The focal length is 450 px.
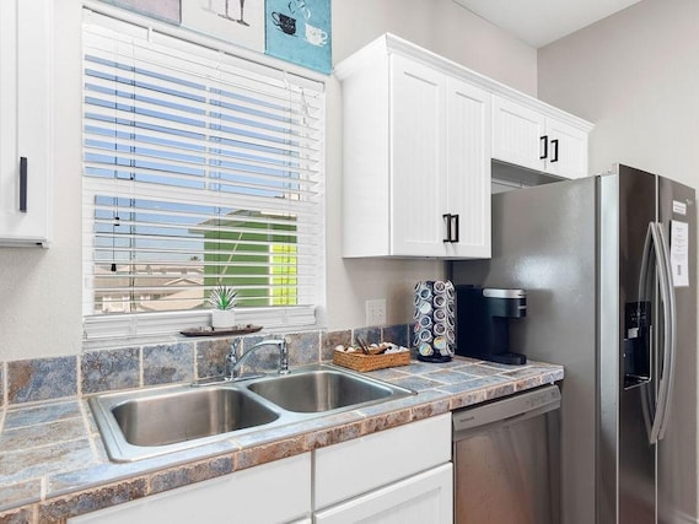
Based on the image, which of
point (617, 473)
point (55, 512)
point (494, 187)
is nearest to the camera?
point (55, 512)

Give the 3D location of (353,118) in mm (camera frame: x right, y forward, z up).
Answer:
(16, 1956, 619)

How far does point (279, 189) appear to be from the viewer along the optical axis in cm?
190

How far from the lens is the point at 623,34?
2559 mm

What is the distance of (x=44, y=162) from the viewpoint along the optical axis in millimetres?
1059

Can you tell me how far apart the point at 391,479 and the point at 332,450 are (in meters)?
0.24

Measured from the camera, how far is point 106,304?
154 cm

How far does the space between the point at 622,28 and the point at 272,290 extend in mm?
2453

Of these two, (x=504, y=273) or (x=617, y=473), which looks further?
(x=504, y=273)

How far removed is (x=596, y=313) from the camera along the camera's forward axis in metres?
1.73

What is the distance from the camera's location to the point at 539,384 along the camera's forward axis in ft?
5.56

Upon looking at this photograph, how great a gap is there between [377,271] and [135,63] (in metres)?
1.27

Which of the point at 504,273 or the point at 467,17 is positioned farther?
the point at 467,17

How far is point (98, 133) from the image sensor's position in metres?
1.51

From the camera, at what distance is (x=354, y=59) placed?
6.20ft

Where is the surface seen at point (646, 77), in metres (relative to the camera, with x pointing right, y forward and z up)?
(1.62, 2.46, 1.00)

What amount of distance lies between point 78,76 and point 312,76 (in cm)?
90

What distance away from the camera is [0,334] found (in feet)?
4.26

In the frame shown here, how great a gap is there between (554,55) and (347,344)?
2328 mm

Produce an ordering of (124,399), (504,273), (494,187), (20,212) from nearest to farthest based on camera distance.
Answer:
(20,212) → (124,399) → (504,273) → (494,187)

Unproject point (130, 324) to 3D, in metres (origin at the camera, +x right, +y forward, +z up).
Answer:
(-0.74, 1.56, -0.21)

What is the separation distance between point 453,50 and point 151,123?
1.69m

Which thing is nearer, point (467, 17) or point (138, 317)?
point (138, 317)
